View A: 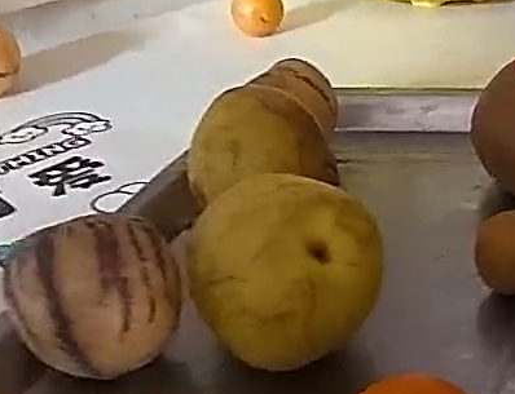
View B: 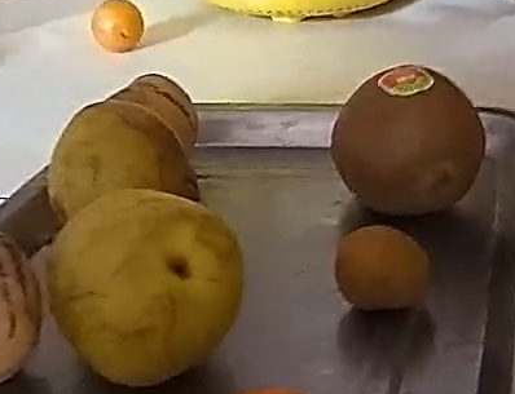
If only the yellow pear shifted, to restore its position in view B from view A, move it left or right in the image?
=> left
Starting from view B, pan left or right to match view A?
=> left
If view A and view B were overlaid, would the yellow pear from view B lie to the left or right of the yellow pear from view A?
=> left
